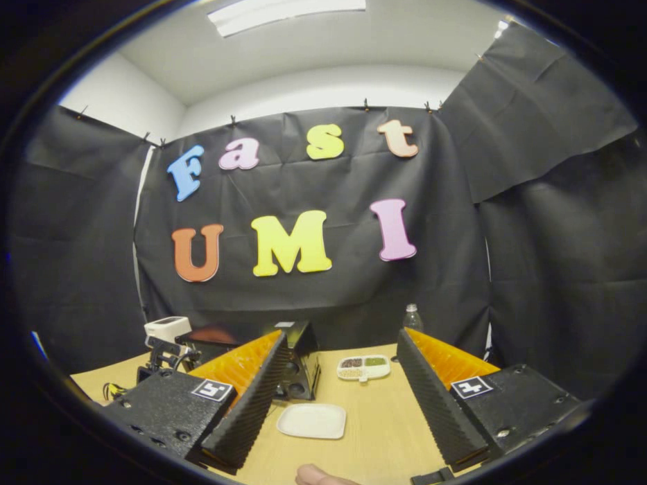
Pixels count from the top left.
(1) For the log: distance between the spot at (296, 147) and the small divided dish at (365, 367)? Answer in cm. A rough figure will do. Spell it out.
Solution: one hundred nine centimetres
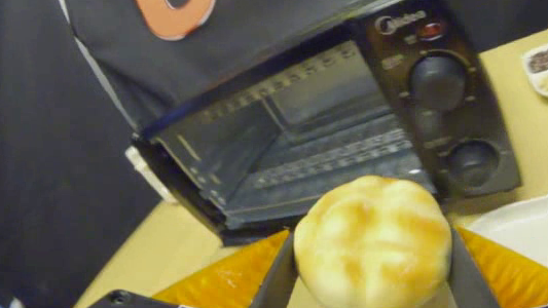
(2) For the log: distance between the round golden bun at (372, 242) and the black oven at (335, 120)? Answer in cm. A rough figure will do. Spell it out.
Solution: thirty-three centimetres
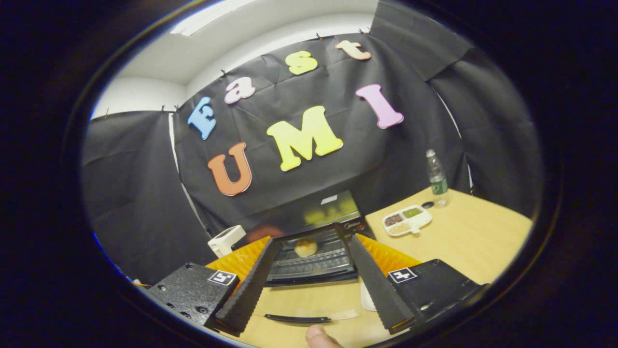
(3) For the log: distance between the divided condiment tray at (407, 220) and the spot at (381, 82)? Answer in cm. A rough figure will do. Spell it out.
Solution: eighty centimetres
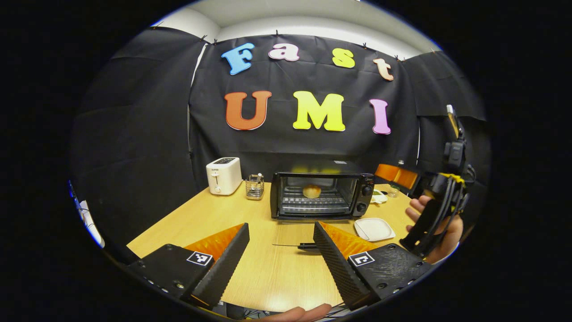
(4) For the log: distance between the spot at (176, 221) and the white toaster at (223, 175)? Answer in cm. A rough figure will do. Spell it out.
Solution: thirty centimetres
